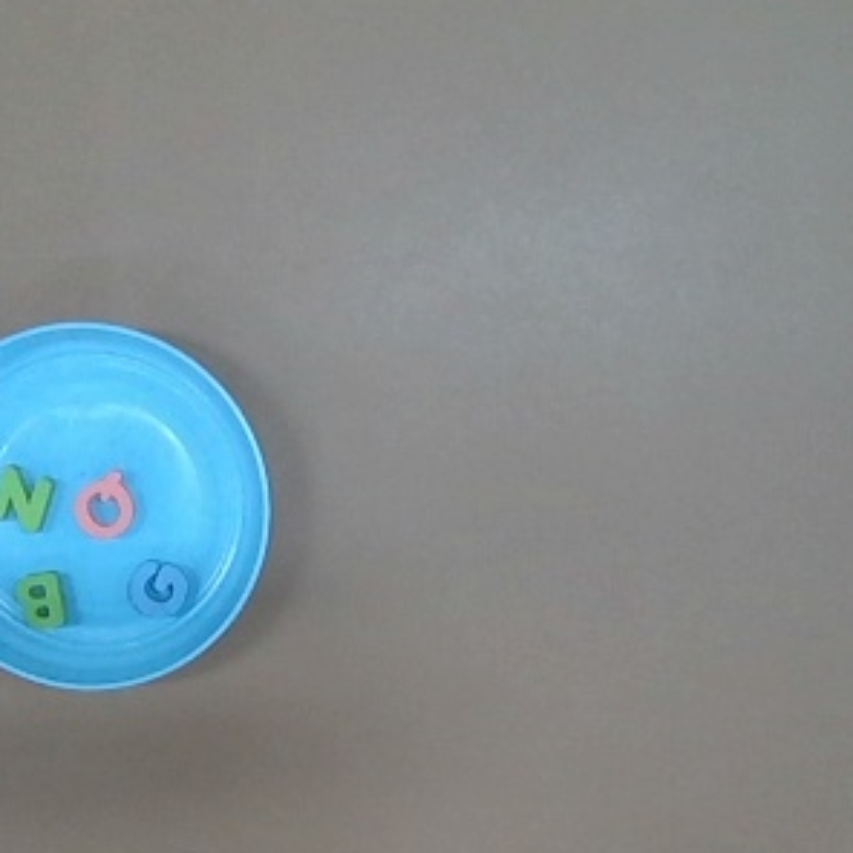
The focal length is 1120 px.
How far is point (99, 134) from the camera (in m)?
0.60
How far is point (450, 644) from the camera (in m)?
0.63
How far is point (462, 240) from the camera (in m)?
0.60
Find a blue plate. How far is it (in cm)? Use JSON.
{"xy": [87, 488], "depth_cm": 61.5}
